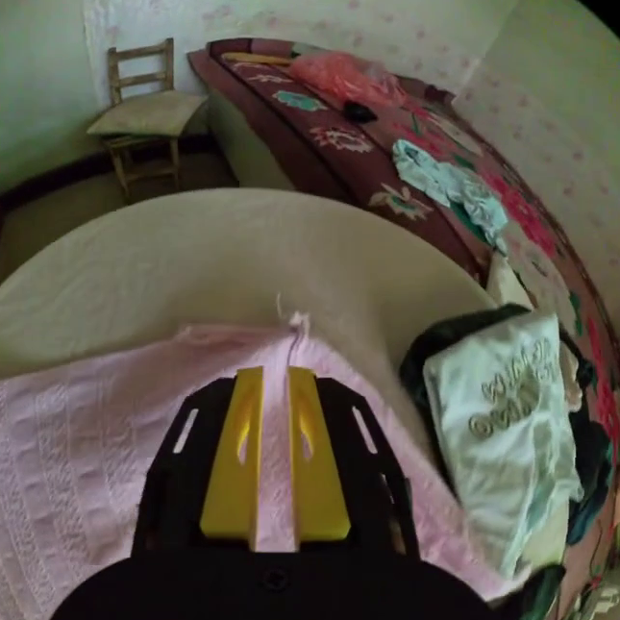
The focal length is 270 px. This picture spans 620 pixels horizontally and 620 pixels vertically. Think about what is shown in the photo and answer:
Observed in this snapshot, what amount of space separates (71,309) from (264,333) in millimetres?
188

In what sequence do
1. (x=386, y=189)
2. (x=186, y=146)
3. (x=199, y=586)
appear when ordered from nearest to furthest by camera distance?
1. (x=199, y=586)
2. (x=386, y=189)
3. (x=186, y=146)

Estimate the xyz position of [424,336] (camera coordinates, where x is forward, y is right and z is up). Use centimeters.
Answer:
(23.4, 10.3, -2.0)

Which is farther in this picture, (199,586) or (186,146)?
(186,146)

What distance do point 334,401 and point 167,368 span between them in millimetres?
156

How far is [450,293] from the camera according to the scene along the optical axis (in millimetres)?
340

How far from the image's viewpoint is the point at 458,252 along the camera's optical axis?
49.1cm

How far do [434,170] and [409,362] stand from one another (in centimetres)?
59.7

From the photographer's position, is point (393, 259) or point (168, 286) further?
point (393, 259)

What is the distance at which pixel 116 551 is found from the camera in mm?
105

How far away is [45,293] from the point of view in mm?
193

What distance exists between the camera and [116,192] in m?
1.099

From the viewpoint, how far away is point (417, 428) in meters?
0.229

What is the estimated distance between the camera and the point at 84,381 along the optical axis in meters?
0.164

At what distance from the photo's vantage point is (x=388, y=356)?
0.258 metres

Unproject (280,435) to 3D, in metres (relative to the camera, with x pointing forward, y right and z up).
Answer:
(0.191, -0.022, -0.096)

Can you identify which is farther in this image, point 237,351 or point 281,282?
point 281,282

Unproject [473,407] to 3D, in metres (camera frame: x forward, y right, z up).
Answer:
(0.209, 0.149, -0.077)

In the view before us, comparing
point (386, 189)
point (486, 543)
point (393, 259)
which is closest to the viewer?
point (486, 543)

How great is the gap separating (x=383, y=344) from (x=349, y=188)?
0.364m

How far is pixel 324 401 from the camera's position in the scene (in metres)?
0.094

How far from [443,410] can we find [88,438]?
0.964 feet

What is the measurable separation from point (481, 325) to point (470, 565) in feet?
0.762
